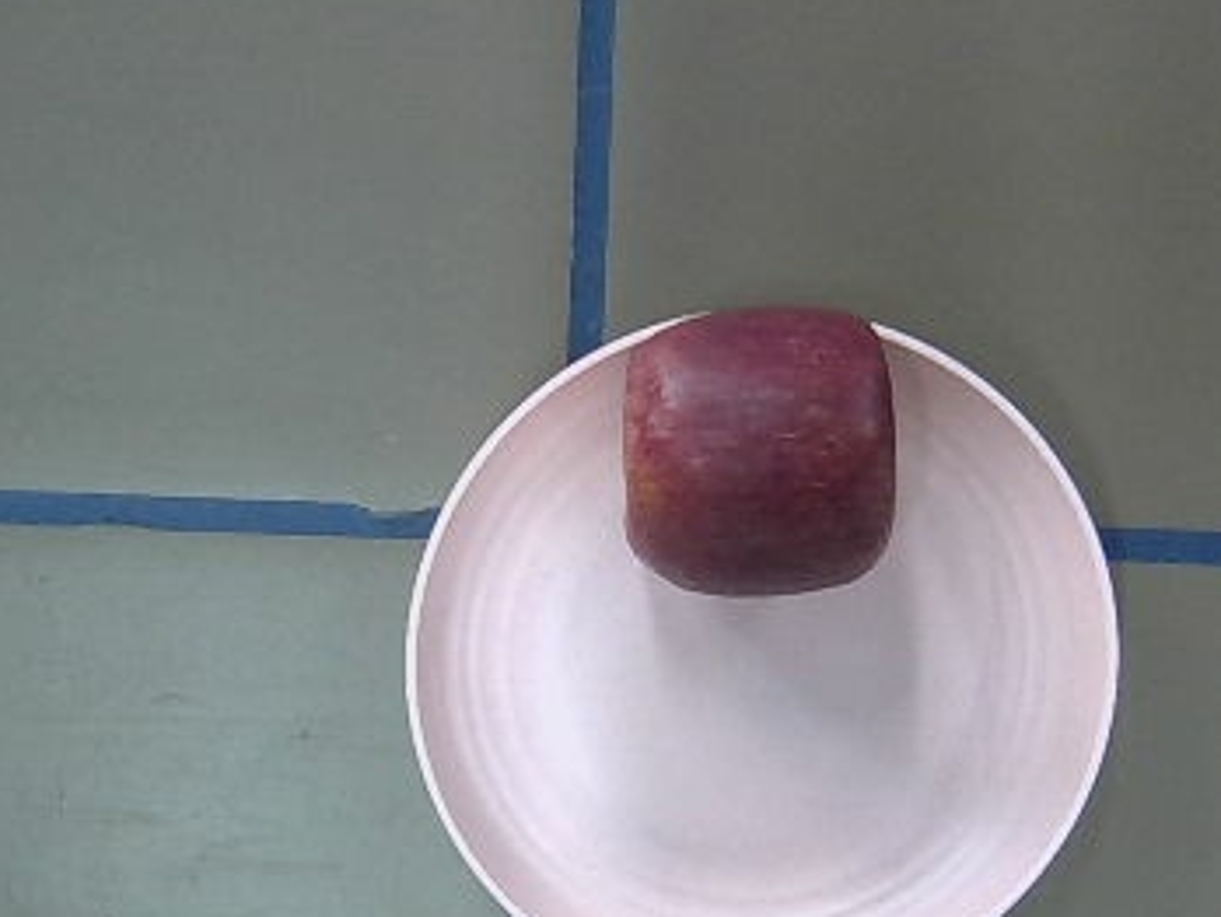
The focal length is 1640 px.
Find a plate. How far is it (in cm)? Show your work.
Pixel: (757, 813)
Endpoints: (407, 666), (1117, 666)
Apparent span = 1117 - 407 = 710 px
True span ~ 19.5 cm
Depth = focal length * true span / apparent span = 1640 * 19.5 / 710 = 45.0 cm
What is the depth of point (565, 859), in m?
0.476
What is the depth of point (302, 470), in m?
0.470
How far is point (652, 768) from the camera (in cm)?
47.8
